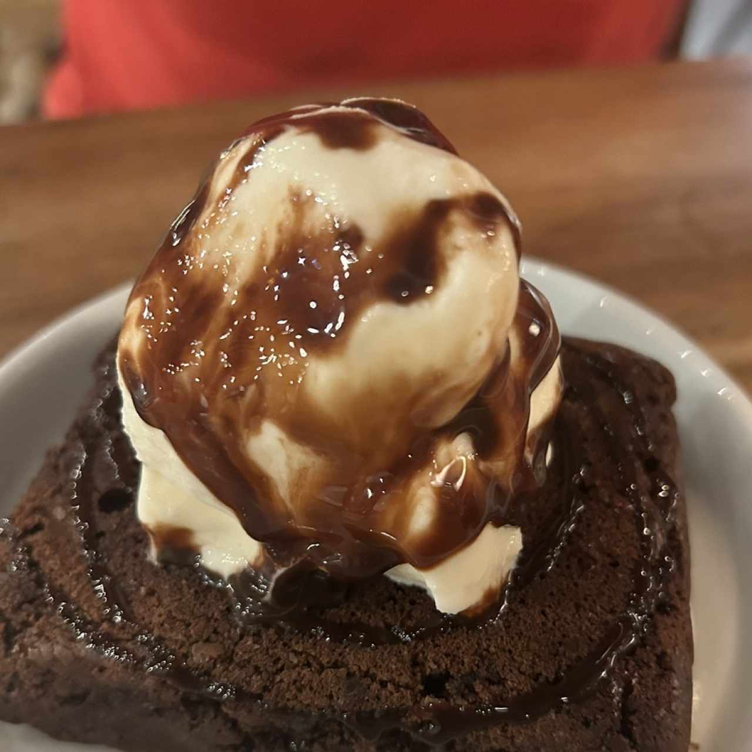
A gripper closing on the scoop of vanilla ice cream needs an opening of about 7 cm.
